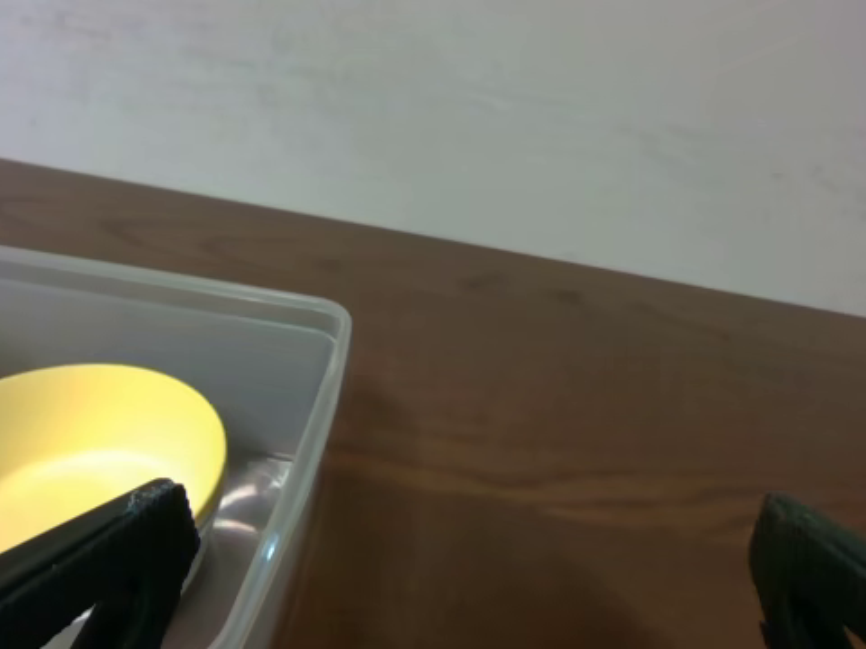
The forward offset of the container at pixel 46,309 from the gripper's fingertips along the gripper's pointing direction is 7.1 in.
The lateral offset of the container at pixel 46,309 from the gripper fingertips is 7.9 in left.
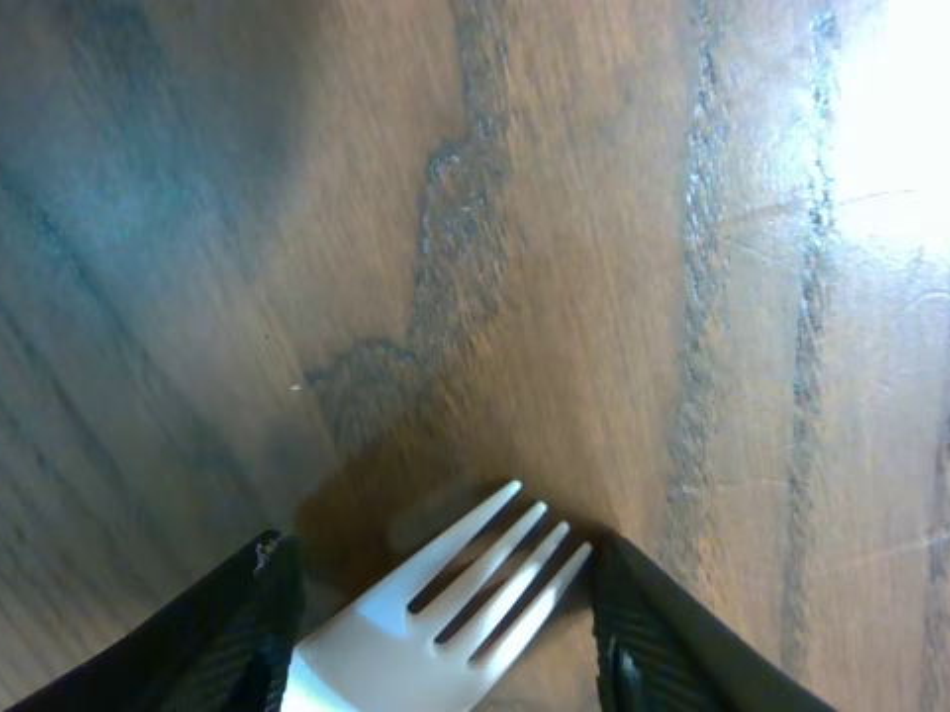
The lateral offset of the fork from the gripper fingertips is 0.4 in left.
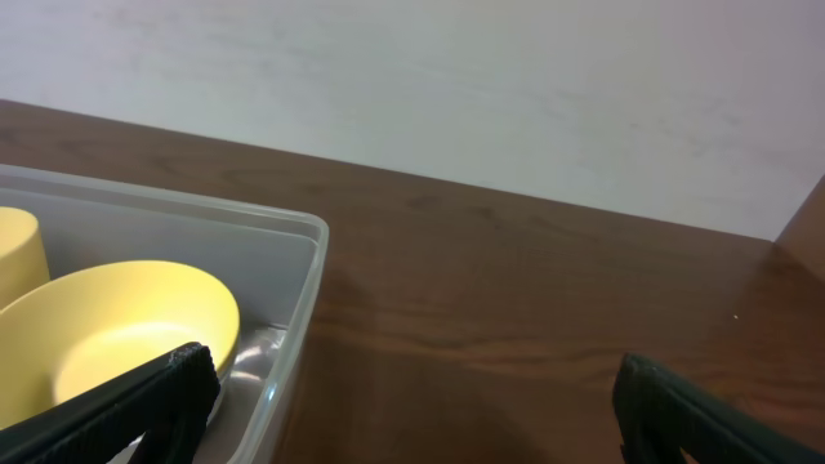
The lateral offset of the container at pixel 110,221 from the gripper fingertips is 7.9 in left.
